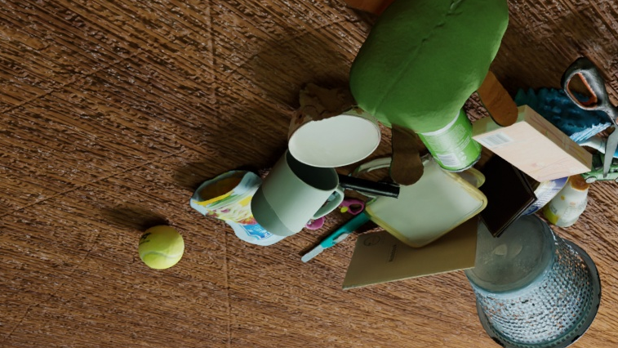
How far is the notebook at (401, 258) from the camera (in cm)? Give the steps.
Opposite edges: (349, 262), (477, 241)
Physical size across the view ~ 20.3 cm
Size in the image = sqrt((477 - 349)**2 + (262 - 241)**2) = 130 px
Focal length ~ 750 px
Depth = focal length * physical size / size in the image = 750 * 20.3 / 130 = 117.1 cm
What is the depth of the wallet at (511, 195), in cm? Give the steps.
Opposite edges: (497, 155), (497, 237)
Physical size across the view ~ 12.3 cm
Size in the image = 237 - 155 = 82 px
Depth = focal length * physical size / size in the image = 750 * 12.3 / 82 = 112.5 cm
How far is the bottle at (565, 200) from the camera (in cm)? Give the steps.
Opposite edges: (587, 183), (552, 224)
Physical size across the view ~ 8.8 cm
Size in the image = sqrt((587 - 552)**2 + (224 - 183)**2) = 54 px
Depth = focal length * physical size / size in the image = 750 * 8.8 / 54 = 122.2 cm
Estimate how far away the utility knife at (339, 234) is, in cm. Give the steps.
Opposite edges: (302, 261), (367, 215)
Physical size across the view ~ 13.3 cm
Size in the image = sqrt((367 - 302)**2 + (261 - 215)**2) = 80 px
Depth = focal length * physical size / size in the image = 750 * 13.3 / 80 = 124.7 cm
